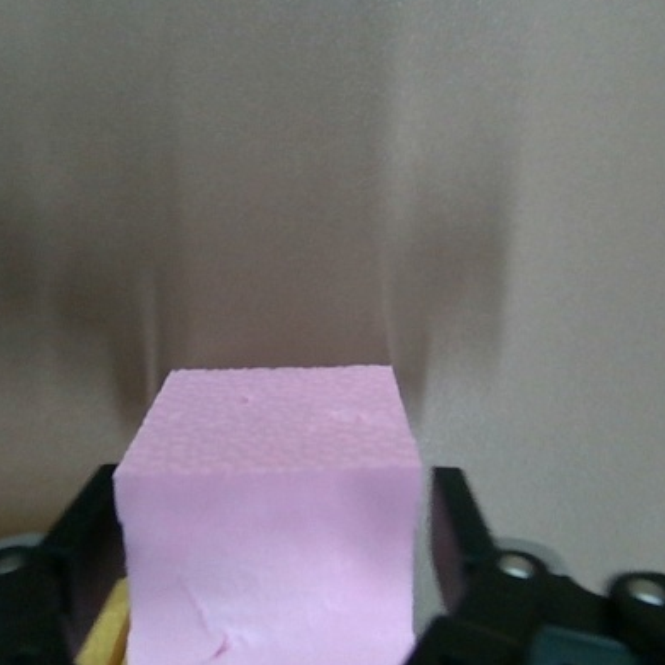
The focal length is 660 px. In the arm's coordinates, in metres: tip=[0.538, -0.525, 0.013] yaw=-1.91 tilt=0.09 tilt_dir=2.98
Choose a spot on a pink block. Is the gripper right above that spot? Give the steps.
Pink block: at (267, 509)
Going straight down, the gripper lands at: (280, 516)
Error right in the picture ≈ 0.001 m
Error up in the picture ≈ 0.027 m
Picture right, in the arm's axes = (cos(yaw), sin(yaw)) = (cos(-1.91), sin(-1.91)) = (-0.333, -0.943)
Picture up, in the arm's axes = (-sin(yaw), cos(yaw)) = (0.943, -0.333)
Move = error right × picture right + error up × picture up = 0.001 × (-0.333, -0.943) + 0.027 × (0.943, -0.333) = (0.025, -0.010) m
New position = tip + move = (0.538, -0.525) + (0.025, -0.010) = (0.563, -0.535) m
Distance to move = √(0.025² + (-0.010)²) = 0.027 m
Lined up (within 0.02 m)? 0.027 ≥ 0.02, so no
